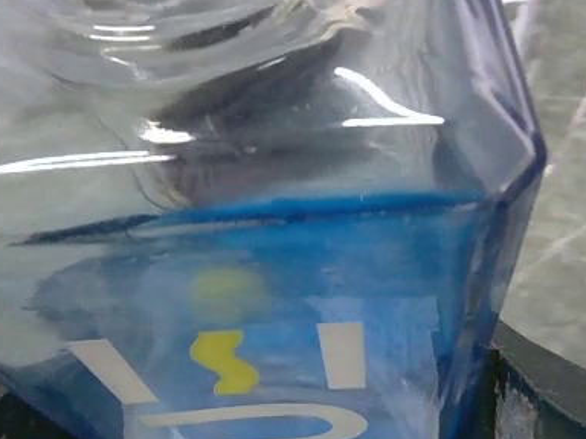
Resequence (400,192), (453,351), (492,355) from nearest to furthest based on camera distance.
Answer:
1. (400,192)
2. (453,351)
3. (492,355)

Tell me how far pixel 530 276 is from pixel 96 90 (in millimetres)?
325

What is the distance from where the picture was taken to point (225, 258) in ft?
0.182

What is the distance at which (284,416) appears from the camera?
8.2 centimetres

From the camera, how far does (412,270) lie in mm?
57

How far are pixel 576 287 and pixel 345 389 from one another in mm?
301

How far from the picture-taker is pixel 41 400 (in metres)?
0.081

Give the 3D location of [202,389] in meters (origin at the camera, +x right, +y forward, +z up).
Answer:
(-0.010, 0.076, -0.019)

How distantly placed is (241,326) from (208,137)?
2.0cm

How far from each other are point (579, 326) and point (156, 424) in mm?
295

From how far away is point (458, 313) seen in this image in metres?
0.065

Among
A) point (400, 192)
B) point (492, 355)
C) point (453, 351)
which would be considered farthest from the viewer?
point (492, 355)

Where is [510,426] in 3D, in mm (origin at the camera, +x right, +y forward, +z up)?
(29, 87, -28)

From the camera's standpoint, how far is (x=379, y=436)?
8.9cm

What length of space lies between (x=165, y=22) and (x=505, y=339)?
0.076 meters

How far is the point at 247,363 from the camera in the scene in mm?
71

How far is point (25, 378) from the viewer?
7.5cm

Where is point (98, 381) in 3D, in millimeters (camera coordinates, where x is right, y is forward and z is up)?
(-22, 75, -18)

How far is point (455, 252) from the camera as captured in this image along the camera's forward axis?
0.054m

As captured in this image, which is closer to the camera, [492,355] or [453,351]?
[453,351]

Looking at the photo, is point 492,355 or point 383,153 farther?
point 492,355

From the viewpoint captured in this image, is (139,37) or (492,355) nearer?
(139,37)

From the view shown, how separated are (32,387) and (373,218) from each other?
4.9 cm
